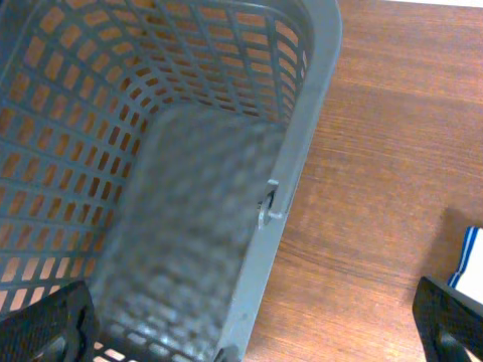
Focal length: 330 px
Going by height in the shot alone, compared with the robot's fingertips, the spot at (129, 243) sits higher.
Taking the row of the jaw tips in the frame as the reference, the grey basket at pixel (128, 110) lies above it.
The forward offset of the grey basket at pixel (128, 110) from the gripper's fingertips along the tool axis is 38.2 cm.
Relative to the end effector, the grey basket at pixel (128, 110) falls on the left.
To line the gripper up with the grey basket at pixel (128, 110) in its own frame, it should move 17.7 cm to the left and 3.8 cm down.
